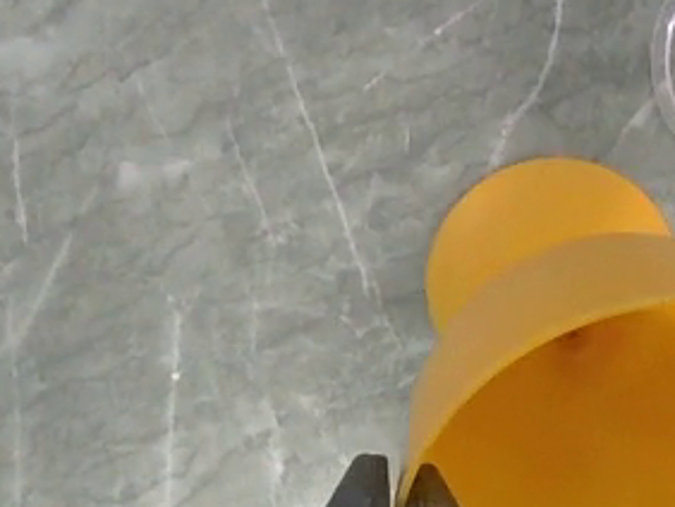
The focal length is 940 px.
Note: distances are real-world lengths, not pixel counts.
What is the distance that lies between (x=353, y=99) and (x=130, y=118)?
2.59 inches

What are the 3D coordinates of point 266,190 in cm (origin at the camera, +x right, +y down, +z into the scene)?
(-2.0, -1.8, 28.4)

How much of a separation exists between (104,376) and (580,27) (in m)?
0.179

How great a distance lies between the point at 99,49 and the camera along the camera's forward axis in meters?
0.282

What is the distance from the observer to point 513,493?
0.627 feet

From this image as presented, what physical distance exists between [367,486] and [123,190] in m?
0.180

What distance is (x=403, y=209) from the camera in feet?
0.917

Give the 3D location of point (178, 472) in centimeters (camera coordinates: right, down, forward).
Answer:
(-5.2, 7.2, 30.7)

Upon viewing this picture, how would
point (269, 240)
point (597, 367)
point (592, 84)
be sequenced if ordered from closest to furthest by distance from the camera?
point (597, 367) → point (592, 84) → point (269, 240)

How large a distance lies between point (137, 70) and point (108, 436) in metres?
0.116

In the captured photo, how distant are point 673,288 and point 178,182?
19.3 cm

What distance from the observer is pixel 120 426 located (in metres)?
0.307

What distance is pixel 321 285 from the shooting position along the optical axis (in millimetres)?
288

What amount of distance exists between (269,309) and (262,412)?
0.034 metres

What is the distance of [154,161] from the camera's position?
0.287 meters

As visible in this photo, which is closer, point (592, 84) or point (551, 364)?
point (551, 364)

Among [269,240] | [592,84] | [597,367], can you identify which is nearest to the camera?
[597,367]

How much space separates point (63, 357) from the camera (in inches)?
11.97

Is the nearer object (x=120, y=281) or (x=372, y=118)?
(x=372, y=118)

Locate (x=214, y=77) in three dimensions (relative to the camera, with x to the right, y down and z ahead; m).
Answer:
(-0.035, -0.050, 0.279)

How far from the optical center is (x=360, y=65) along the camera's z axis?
273 millimetres

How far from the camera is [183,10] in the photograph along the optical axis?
27.7cm

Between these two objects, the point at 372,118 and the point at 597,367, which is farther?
the point at 372,118
